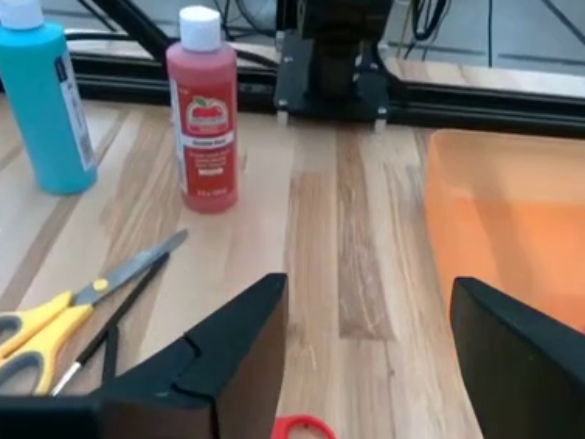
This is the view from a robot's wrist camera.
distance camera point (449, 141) Approximately 44.5 centimeters.
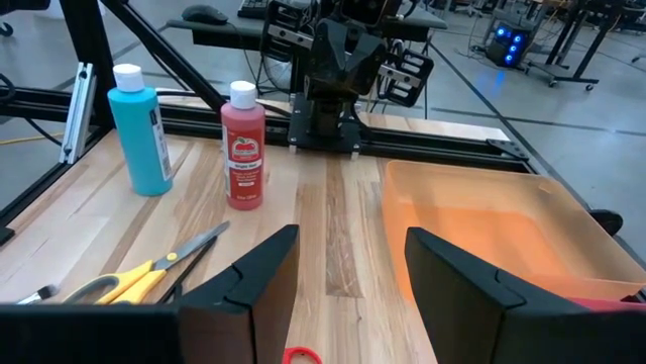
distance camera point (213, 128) Approximately 56.1 centimeters.
